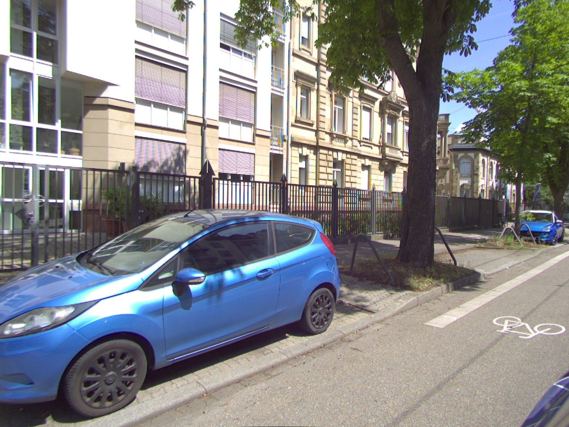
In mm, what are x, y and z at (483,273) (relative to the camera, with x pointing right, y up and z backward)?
(4526, -1303, -8096)

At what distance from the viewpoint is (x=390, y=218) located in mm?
15140

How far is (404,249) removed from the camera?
7903 mm

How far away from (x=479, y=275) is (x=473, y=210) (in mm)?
16273

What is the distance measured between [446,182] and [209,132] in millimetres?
35078

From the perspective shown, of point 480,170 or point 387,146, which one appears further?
point 480,170

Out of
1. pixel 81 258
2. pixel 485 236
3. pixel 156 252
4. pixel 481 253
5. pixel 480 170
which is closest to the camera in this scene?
pixel 156 252

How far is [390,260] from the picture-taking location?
8.14m

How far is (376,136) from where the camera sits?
25007 millimetres

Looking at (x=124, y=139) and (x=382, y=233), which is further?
(x=382, y=233)

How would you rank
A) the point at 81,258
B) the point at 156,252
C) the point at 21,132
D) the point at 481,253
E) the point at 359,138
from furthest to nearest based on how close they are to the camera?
the point at 359,138
the point at 21,132
the point at 481,253
the point at 81,258
the point at 156,252

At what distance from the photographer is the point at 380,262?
7.88m

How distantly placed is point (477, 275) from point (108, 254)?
7.37 m

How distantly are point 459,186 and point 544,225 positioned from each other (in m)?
26.9

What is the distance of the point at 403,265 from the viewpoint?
24.3ft

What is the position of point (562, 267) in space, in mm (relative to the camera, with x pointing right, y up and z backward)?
(7326, -1366, -9394)

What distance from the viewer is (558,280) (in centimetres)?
758

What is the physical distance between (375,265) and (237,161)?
10611 millimetres

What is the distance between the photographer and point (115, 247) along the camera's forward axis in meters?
3.54

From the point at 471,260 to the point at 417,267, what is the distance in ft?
11.8

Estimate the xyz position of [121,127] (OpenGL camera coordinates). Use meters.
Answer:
(-6.00, 3.07, -12.93)

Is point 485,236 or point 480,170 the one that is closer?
point 485,236

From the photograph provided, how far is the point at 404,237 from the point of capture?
7.90m
